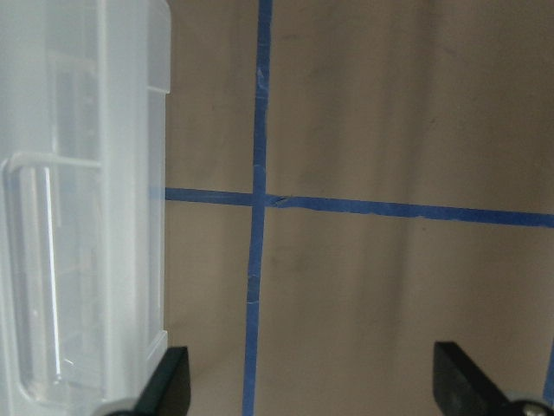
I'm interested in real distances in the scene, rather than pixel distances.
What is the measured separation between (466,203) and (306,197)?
114mm

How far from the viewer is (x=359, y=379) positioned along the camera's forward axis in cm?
32.1

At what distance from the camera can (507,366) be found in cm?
30.6

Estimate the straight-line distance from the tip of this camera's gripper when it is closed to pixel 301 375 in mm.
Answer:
183

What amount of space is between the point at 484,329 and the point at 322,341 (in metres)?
0.123

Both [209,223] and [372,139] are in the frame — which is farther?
[209,223]

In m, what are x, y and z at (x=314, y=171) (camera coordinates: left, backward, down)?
(-0.027, -0.296, -0.028)

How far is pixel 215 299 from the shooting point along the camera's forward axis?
0.321m

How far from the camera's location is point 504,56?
0.269 meters

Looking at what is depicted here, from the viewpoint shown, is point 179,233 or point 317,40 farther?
point 179,233

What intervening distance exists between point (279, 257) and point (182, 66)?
159 millimetres

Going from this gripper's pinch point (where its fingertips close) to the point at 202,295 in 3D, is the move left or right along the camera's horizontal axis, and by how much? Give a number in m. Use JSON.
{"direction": "left", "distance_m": 0.072}

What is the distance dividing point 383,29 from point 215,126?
13.6cm

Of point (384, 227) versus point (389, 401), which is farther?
point (389, 401)

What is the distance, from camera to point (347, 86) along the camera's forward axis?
283 millimetres

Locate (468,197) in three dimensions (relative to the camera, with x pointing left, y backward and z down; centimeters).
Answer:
(-13.6, -28.8, -0.9)

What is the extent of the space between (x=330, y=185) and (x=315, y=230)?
36 millimetres

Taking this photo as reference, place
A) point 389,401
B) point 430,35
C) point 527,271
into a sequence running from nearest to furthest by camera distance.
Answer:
point 430,35 < point 527,271 < point 389,401

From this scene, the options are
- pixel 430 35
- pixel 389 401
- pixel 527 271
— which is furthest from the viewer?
pixel 389 401

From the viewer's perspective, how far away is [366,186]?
0.294 meters

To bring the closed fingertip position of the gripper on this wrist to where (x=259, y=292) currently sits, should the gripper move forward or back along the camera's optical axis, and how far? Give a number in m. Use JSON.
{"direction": "forward", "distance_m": 0.156}

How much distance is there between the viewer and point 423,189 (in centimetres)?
29.0

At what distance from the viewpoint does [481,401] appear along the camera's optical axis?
0.361 feet

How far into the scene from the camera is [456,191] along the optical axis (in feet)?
0.944

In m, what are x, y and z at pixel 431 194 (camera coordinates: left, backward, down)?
(-0.111, -0.290, -0.011)

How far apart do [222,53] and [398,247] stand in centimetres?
19.1

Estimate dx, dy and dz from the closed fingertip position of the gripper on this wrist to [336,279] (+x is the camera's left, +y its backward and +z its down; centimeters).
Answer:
(-3.2, -14.8, -0.4)
